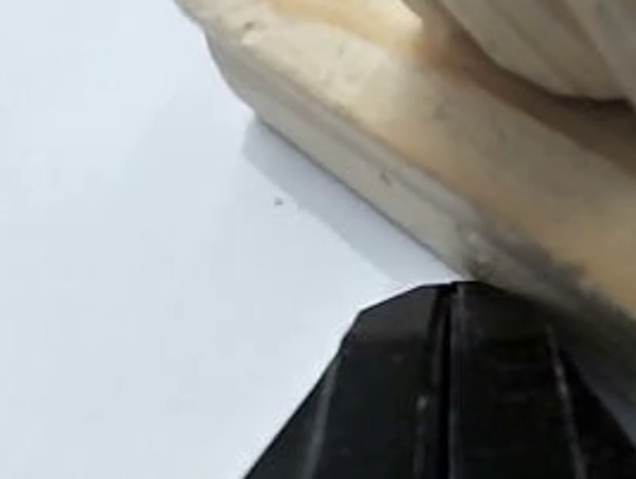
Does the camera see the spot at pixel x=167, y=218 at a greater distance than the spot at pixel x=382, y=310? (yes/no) Yes
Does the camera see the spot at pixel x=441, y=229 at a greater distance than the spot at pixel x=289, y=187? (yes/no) No
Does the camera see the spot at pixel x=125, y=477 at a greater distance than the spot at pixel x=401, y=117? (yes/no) Yes
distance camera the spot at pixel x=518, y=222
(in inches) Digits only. 2.8
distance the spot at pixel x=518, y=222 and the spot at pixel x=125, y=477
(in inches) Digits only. 2.8
